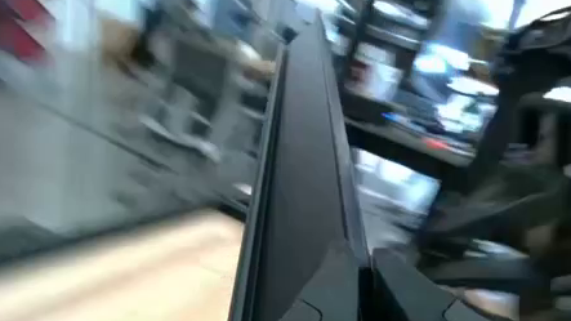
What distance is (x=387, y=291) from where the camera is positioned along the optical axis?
0.076 metres

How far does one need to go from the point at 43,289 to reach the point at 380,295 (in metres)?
0.439

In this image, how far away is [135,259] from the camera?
0.519 meters

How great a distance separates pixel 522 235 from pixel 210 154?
7.293 ft

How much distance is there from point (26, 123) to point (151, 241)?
3277mm

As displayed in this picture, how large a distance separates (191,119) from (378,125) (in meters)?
1.670

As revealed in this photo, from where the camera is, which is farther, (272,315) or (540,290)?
(540,290)

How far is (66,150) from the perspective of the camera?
3.100 m

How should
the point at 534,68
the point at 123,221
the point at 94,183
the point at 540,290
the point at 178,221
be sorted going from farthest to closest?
1. the point at 94,183
2. the point at 178,221
3. the point at 123,221
4. the point at 534,68
5. the point at 540,290

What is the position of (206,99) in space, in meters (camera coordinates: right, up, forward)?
(-0.439, 0.339, 2.461)

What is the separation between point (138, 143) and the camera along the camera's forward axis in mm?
3464

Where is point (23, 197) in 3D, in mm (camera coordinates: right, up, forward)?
(-1366, -202, 2310)

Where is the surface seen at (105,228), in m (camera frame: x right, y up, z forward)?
(-0.222, -0.086, 0.534)

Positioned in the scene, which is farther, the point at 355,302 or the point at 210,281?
the point at 210,281

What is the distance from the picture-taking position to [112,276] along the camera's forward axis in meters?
0.475

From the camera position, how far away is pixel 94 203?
250.9 centimetres

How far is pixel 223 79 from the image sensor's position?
2.461 m

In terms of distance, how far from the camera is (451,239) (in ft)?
0.891

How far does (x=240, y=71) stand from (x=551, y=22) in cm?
210.3

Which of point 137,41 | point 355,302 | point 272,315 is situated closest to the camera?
point 355,302

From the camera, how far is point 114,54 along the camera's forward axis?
3759 millimetres

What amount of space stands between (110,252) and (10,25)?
3.777 metres

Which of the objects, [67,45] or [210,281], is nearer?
[210,281]
